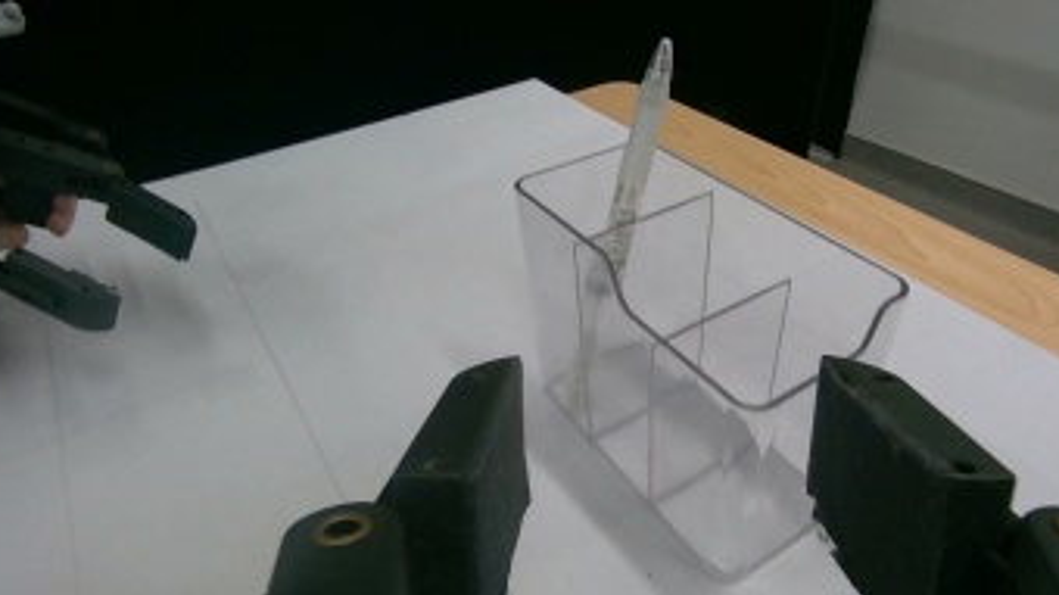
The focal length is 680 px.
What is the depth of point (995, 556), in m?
0.07
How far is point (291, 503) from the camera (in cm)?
26.7
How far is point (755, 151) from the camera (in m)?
0.53
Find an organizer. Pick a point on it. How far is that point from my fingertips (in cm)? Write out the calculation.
Where the fingertips would meet: at (662, 424), depth ≈ 11.2 cm
Organizer: at (686, 341), depth ≈ 21.0 cm
Ahead = object depth - fingertip depth = 21.0 - 11.2 = 9.8 cm
Right of the fingertips ≈ 1.6 cm
Down from the fingertips ≈ -1.9 cm
Straight-line distance = √(ahead² + right² + down²) = √(9.8² + 1.6² + (-1.9)²) = 10.1 cm
